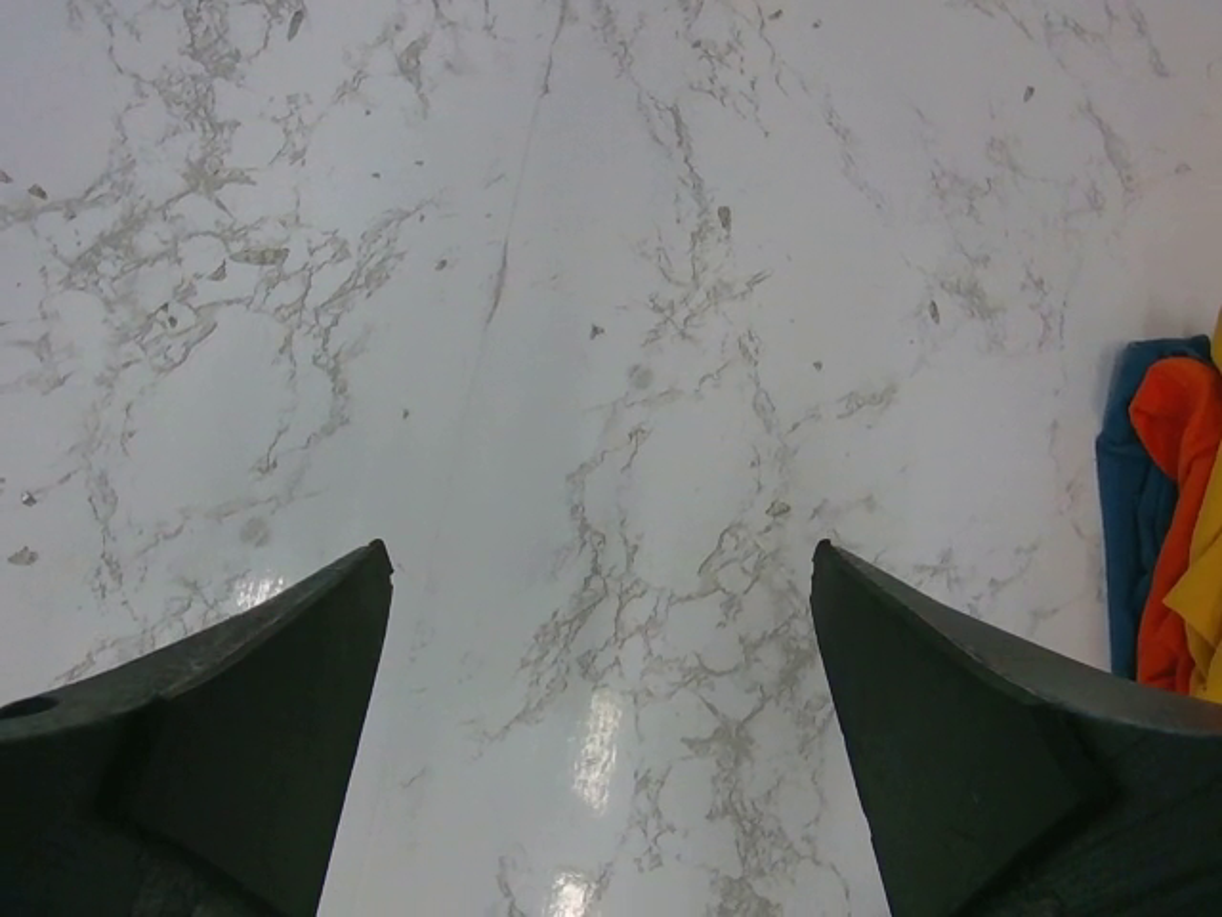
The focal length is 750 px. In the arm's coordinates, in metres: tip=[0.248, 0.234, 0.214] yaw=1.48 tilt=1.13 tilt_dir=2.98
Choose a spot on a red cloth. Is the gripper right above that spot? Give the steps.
Red cloth: at (1177, 405)
Going straight down, the gripper lands at: (542, 620)
Error right in the picture ≈ 0.322 m
Error up in the picture ≈ 0.105 m
Picture right, in the arm's axes = (cos(yaw), sin(yaw)) = (cos(1.48), sin(1.48)) = (0.091, 0.996)
Picture up, in the arm's axes = (-sin(yaw), cos(yaw)) = (-0.996, 0.091)
Move = error right × picture right + error up × picture up = 0.322 × (0.091, 0.996) + 0.105 × (-0.996, 0.091) = (-0.075, 0.330) m
Goal = tip + move = (0.248, 0.234) + (-0.075, 0.330) = (0.173, 0.564) m
Length of the move = √((-0.075)² + 0.330²) = 0.338 m
Lined up (within 0.02 m)? 0.338 ≥ 0.02, so no
